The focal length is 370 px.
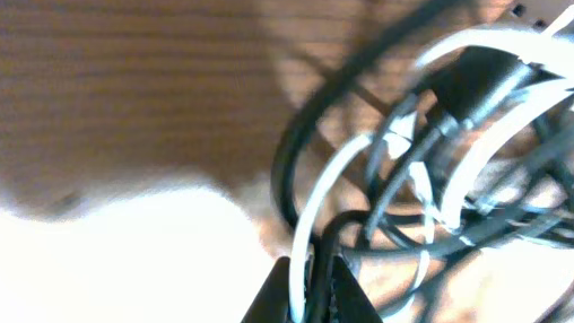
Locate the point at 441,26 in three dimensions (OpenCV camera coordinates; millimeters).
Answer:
(50, -43, 113)

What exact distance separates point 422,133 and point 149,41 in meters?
0.080

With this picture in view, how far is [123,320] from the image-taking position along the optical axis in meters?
0.114

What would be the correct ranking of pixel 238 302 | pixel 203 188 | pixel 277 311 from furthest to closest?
pixel 238 302
pixel 203 188
pixel 277 311

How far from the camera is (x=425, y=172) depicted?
117 millimetres

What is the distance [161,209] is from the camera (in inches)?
4.11

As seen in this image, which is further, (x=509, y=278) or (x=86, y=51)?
(x=509, y=278)

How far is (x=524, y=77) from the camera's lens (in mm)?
101

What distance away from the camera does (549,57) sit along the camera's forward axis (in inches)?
3.87

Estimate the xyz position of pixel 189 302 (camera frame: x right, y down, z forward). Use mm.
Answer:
(-31, 45, 120)

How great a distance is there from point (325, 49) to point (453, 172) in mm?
59

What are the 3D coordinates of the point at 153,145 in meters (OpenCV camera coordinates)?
(-0.034, -0.004, 0.097)

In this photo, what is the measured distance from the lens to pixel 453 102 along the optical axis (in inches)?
4.02

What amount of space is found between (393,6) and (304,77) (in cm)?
3.4

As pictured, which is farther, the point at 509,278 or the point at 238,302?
the point at 509,278

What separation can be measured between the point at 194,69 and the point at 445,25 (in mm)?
80

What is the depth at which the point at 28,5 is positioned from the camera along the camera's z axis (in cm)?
7.7

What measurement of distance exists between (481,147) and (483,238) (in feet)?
0.142

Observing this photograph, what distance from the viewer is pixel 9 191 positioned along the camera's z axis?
0.090 meters

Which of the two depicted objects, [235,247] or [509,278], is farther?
[509,278]

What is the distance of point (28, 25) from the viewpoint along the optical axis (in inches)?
3.08

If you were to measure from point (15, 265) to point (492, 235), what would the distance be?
0.500 ft

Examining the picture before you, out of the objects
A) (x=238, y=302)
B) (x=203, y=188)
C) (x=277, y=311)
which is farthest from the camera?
(x=238, y=302)
